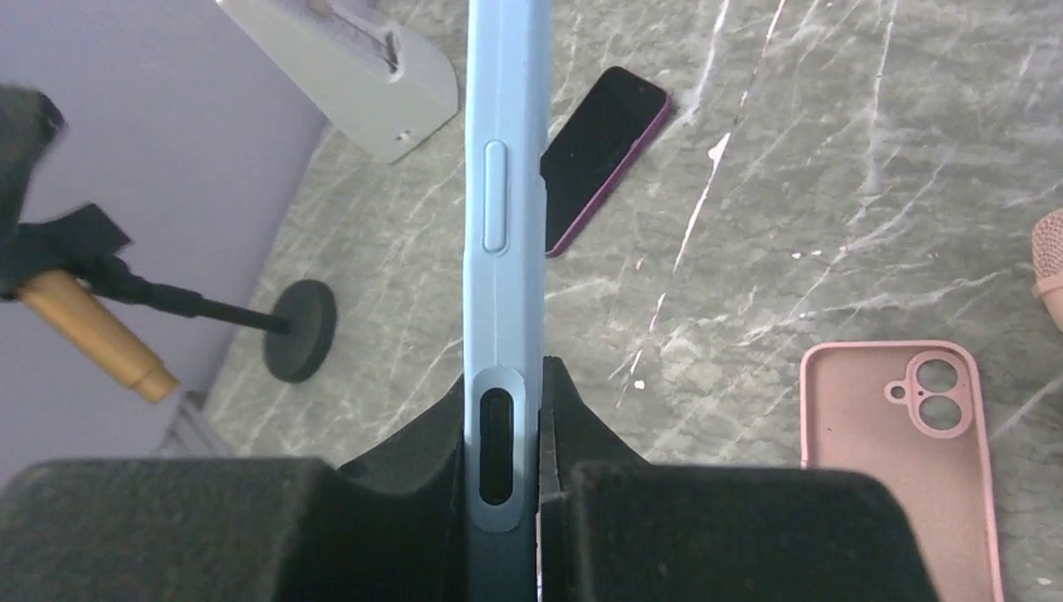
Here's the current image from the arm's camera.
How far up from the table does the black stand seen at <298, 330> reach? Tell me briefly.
It's 18.6 centimeters tall.

